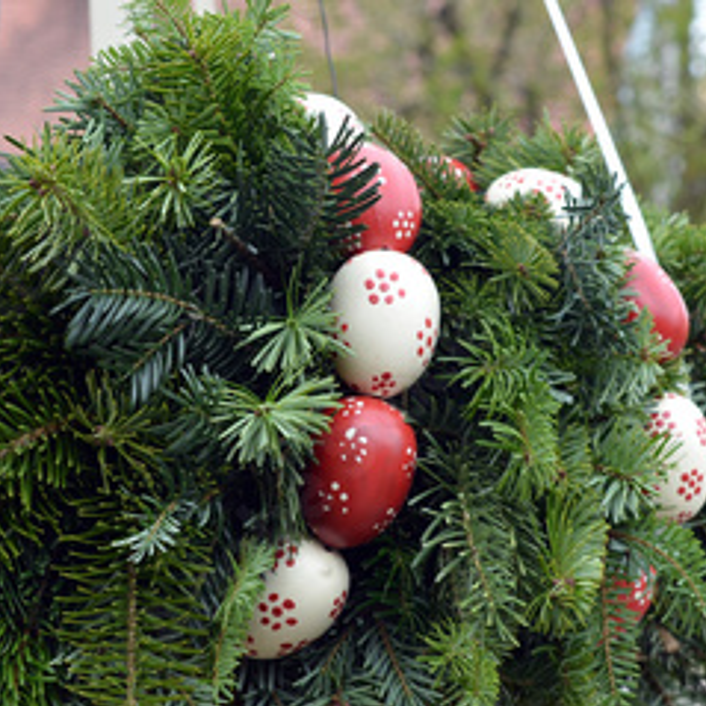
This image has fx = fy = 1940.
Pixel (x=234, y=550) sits 74 centimetres from the camera.
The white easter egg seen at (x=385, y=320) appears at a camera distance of 73 centimetres.
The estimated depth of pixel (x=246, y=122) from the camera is 74 centimetres.
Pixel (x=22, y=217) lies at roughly 68 centimetres from the camera.
